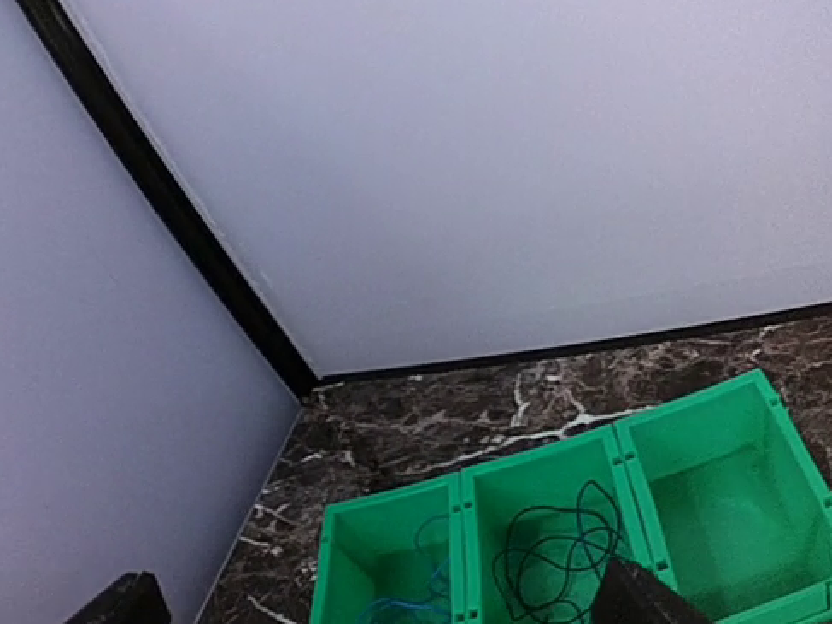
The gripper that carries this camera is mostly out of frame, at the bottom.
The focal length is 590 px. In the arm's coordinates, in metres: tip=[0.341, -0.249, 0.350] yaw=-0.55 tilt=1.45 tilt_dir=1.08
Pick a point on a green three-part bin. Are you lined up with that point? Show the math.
Green three-part bin: pixel (714, 494)
Where the gripper would land if it went straight down: below the picture
Gap right in the picture: about 0.134 m
Gap up in the picture: about 0.193 m
Picture right, in the arm's axes = (cos(yaw), sin(yaw)) = (cos(-0.55), sin(-0.55)) = (0.853, -0.523)
Picture up, in the arm's axes = (-sin(yaw), cos(yaw)) = (0.523, 0.853)
Move = gap right * picture right + gap up * picture up = 0.134 * (0.853, -0.523) + 0.193 * (0.523, 0.853) = (0.215, 0.095) m
Goal = tip + move = (0.341, -0.249) + (0.215, 0.095) = (0.556, -0.154) m
Distance to move = sqrt(0.215^2 + 0.095^2) = 0.235 m
Lined up (within 0.02 m)? 0.235 >= 0.02, so no
